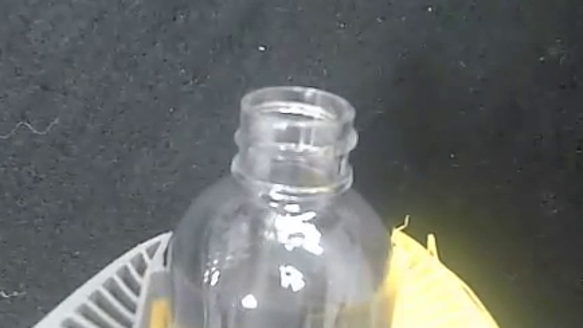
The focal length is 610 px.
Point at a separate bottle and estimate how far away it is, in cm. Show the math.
Location: (282, 300)
Edge pixels: (170, 289), (387, 293)
Span in pixels = √((387 − 170)² + (293 − 289)²) = 217 px
Physical span ≈ 4.0 cm
Depth = focal length × physical span ÷ span in pixels = 610 × 4.0 ÷ 217 = 11.2 cm
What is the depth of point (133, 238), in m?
0.19
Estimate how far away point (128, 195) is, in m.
0.19
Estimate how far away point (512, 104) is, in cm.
16.9
